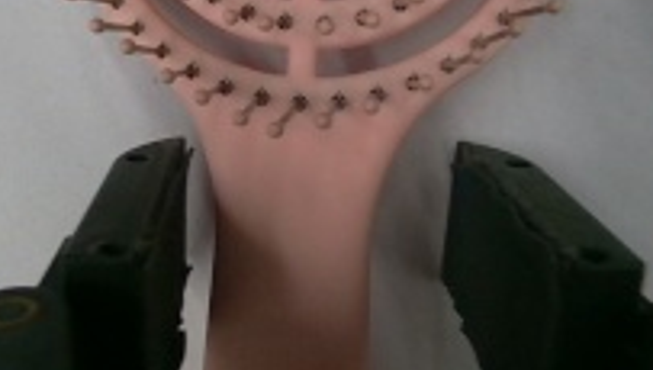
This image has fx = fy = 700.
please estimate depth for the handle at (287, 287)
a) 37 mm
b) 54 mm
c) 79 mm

c)

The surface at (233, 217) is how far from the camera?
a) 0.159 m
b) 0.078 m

b)

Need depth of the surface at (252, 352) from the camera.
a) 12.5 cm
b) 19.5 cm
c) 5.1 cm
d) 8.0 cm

d)

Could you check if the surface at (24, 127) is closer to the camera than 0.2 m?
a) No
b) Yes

b)

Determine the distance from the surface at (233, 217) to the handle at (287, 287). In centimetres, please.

1.0 cm

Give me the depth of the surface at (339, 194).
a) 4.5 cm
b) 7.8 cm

b)

